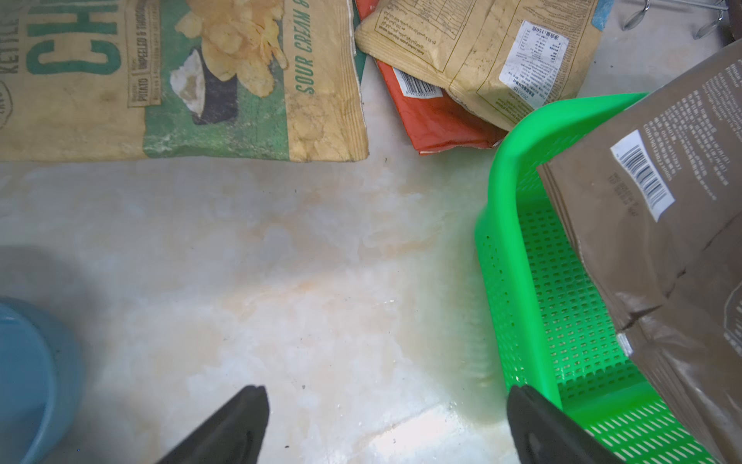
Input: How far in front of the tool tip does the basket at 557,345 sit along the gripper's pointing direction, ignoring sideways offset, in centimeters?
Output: 11.4 cm.
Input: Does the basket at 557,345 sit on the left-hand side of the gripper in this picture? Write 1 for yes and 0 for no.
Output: 0
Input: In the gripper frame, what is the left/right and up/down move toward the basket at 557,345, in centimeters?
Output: Right 16.7 cm, then down 10.0 cm.
